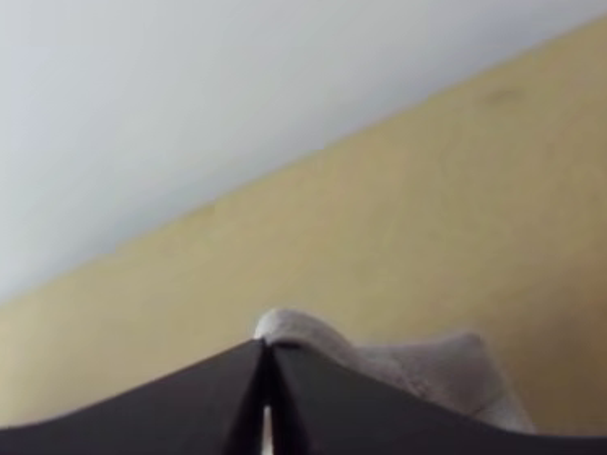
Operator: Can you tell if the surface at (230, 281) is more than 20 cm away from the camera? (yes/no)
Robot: yes
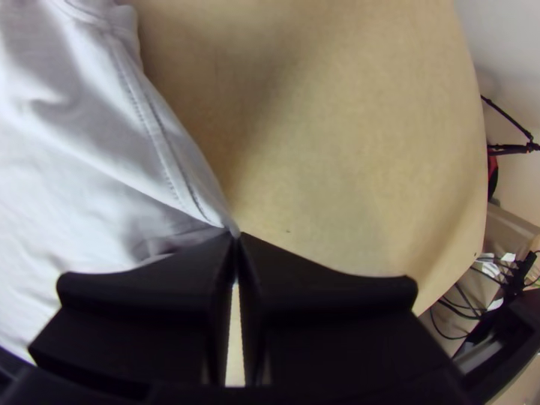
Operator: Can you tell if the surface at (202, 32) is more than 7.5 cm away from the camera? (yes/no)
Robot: yes
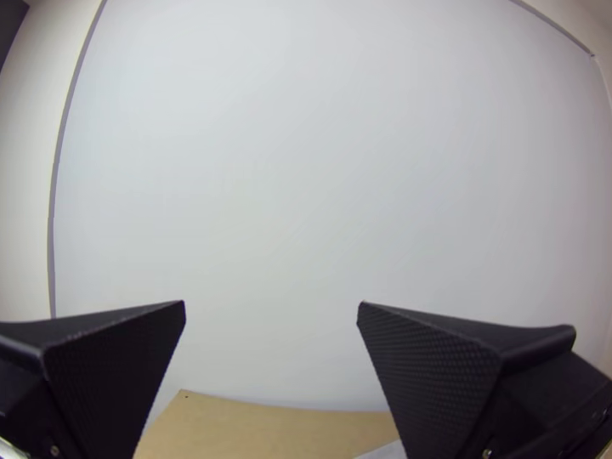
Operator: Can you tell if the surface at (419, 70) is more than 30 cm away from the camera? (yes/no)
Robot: yes
